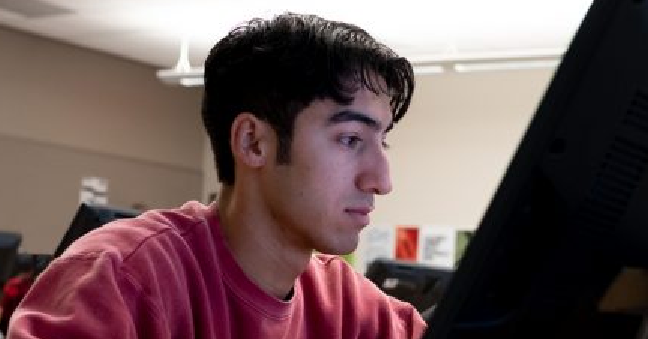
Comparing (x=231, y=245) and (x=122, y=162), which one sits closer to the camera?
(x=231, y=245)

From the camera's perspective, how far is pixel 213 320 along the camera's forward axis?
128 centimetres

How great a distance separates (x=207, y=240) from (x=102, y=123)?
9188 millimetres

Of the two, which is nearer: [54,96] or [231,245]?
[231,245]

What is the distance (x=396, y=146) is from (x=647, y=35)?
925 cm

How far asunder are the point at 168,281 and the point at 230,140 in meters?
0.26

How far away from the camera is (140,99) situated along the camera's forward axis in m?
10.7

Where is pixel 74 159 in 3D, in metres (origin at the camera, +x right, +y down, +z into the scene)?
(-2.02, -0.08, 10.07)

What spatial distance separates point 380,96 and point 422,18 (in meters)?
6.64

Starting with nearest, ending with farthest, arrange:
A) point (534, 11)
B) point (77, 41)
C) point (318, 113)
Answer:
point (318, 113)
point (534, 11)
point (77, 41)

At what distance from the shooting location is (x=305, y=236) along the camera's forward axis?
1.34m

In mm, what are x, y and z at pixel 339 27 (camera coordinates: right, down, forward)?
(18, -158, 1385)

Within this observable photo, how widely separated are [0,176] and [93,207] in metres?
7.86

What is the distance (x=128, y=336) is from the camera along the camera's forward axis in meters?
1.11

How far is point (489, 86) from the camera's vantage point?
946cm

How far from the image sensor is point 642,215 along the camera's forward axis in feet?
2.84

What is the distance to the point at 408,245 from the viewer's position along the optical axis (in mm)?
9785

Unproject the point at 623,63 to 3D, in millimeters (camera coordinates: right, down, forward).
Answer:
(193, -68, 795)

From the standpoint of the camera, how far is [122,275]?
115 cm

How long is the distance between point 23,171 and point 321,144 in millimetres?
8722

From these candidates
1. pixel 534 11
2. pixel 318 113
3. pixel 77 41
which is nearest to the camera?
pixel 318 113

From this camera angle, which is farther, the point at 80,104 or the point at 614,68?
the point at 80,104

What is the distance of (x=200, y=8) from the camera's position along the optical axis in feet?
26.6
